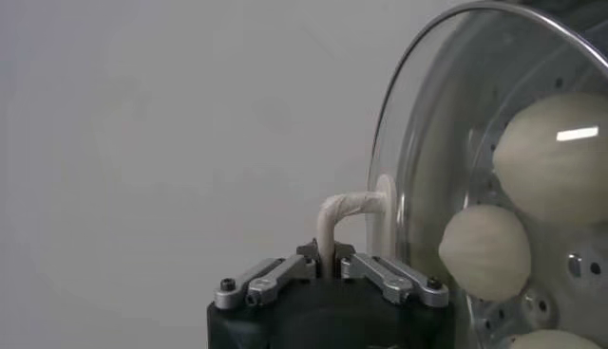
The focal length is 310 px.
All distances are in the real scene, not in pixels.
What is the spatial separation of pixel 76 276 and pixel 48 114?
249 mm

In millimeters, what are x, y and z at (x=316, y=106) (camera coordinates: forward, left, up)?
(507, -18, 112)

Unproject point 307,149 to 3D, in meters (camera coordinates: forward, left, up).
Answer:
(0.504, -0.003, 0.043)

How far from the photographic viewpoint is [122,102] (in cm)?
47.8

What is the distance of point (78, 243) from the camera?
0.469 metres

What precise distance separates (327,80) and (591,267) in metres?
0.410

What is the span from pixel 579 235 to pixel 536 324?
0.241 ft

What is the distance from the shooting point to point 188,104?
1.600 feet

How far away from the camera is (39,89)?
466 mm

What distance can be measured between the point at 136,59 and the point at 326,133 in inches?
12.51

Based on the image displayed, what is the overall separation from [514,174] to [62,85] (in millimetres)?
586

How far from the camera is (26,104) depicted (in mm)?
463

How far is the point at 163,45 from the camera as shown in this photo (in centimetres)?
48.5

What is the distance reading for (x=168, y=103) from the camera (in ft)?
1.589

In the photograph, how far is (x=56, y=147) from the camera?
1.533ft

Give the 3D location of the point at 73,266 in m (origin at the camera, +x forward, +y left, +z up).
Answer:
(0.468, 0.351, -0.137)

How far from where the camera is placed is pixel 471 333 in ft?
0.892

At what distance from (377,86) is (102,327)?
1.875 feet
